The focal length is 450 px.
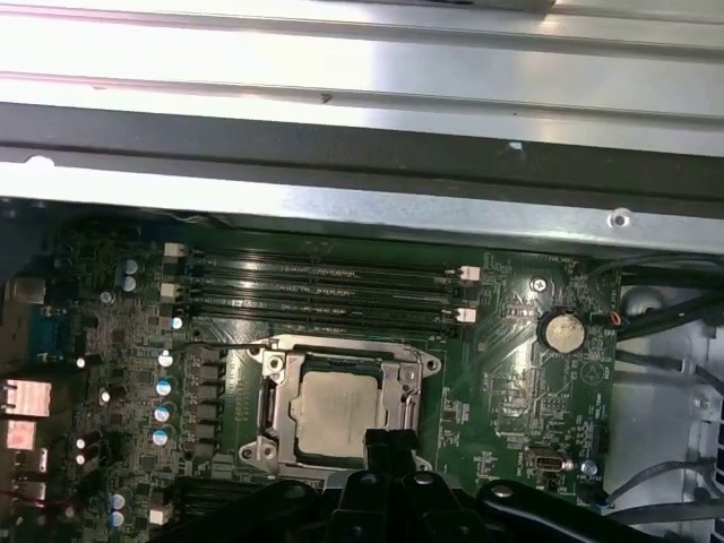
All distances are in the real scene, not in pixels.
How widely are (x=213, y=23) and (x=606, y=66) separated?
234mm

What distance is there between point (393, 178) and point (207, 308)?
179mm

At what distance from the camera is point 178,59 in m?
0.265

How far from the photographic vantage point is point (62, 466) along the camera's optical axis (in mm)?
239

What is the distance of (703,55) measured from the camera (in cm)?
25.9

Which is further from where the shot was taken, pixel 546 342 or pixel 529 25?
pixel 529 25

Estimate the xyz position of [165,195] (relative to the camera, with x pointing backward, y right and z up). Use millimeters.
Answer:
(-90, -39, 17)

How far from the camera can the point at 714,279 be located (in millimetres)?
248

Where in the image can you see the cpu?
[341,408]

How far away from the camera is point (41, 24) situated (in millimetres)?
258

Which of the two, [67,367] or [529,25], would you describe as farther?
[529,25]

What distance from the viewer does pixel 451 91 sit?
0.264m

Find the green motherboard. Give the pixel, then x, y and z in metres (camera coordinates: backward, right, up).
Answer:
(515, 341), at (-0.239, 0.083, -0.034)

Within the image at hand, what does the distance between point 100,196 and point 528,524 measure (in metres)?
0.117

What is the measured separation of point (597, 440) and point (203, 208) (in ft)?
0.777

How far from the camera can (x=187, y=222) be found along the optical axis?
0.234m

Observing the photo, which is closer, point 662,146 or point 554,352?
point 554,352

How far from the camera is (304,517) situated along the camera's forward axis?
10.6cm

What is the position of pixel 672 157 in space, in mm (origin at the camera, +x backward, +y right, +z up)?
(-86, 61, 23)
